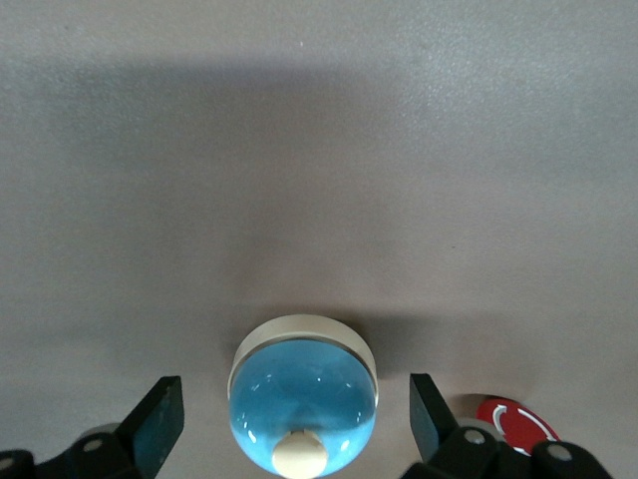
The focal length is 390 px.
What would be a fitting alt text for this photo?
A glossy blue dome with a white rim and button on a plain grey surface.

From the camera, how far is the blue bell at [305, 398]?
0.134 m

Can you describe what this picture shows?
Two black gripper fingers reach in from the bottom on either side of a shiny blue bell-like dome with a white button, with a red and white object partly hidden at the right, all on a grey surface.

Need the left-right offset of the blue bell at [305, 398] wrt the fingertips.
0.005 m to the right

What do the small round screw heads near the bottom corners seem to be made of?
Metal

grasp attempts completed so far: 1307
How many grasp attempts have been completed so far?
1307 grasp attempts

